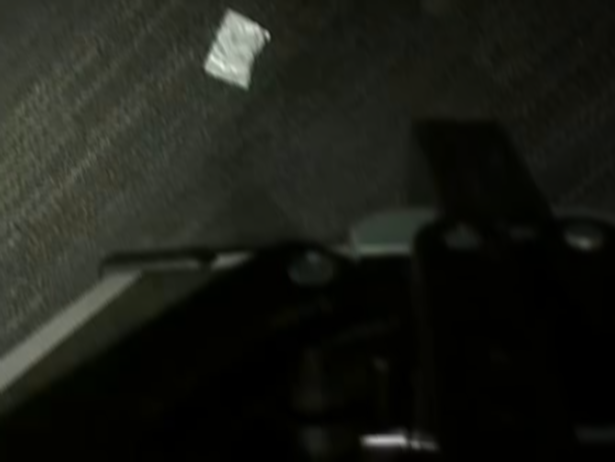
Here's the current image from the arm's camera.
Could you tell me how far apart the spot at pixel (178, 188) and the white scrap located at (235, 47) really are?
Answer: 14.9cm
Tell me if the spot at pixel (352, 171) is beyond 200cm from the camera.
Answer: No
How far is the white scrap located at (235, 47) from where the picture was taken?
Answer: 94.7cm
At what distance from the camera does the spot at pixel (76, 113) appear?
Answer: 100.3cm
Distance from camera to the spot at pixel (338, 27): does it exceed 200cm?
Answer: No
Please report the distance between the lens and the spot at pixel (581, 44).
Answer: 86.7cm
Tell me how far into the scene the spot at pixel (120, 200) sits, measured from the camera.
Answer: 101.3cm
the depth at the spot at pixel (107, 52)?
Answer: 98.1cm
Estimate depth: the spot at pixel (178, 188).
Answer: 99.5cm
